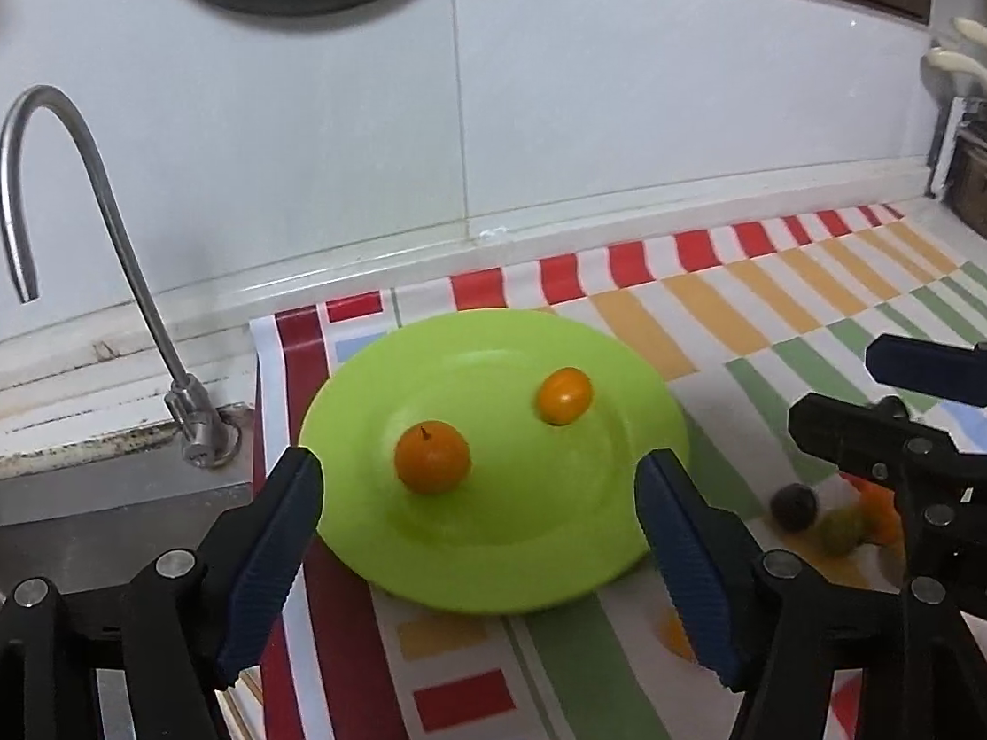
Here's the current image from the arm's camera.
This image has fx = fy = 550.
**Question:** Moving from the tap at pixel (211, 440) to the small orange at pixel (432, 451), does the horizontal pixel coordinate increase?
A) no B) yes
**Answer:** B

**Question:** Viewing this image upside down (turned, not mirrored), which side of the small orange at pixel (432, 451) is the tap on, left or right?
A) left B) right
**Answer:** B

